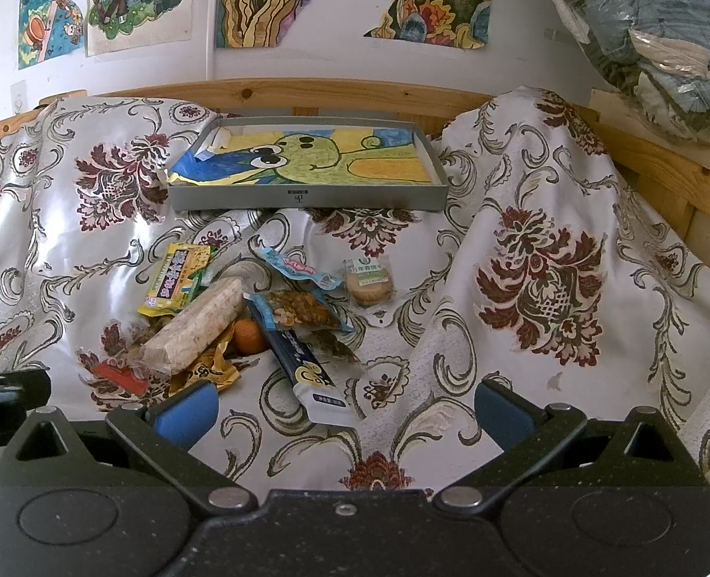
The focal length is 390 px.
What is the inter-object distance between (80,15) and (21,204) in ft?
1.72

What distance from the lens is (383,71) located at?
0.68 m

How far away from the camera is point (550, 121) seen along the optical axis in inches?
18.53

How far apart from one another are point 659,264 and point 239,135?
651 mm

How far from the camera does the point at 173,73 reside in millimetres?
659

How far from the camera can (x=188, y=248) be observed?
16.26 inches

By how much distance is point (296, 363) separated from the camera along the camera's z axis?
0.29m

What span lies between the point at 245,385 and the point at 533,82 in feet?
2.54

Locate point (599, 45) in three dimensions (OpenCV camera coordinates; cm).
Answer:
(36.9, -36.3, 42.6)

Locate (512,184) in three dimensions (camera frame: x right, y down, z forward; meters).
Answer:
(0.185, -0.122, 0.431)

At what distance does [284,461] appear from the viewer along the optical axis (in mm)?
240

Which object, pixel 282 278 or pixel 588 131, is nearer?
pixel 282 278

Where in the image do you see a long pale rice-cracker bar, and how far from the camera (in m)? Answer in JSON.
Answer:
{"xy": [198, 328], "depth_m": 0.309}

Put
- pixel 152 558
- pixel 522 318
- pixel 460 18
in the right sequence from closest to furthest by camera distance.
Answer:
pixel 152 558 < pixel 522 318 < pixel 460 18

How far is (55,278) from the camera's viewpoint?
0.35m

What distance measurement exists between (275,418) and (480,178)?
41.4 centimetres

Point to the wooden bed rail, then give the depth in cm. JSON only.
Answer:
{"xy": [343, 90], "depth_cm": 64.0}

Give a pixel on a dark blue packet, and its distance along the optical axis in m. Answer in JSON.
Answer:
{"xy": [301, 367], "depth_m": 0.281}

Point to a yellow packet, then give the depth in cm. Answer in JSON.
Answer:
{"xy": [174, 280], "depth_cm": 38.1}

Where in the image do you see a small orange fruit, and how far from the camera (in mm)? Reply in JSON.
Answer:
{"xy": [248, 335], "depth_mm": 337}

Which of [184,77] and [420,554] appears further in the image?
[184,77]

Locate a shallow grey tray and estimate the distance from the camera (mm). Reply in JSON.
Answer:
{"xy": [308, 197], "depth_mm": 462}

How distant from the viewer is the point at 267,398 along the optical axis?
279mm
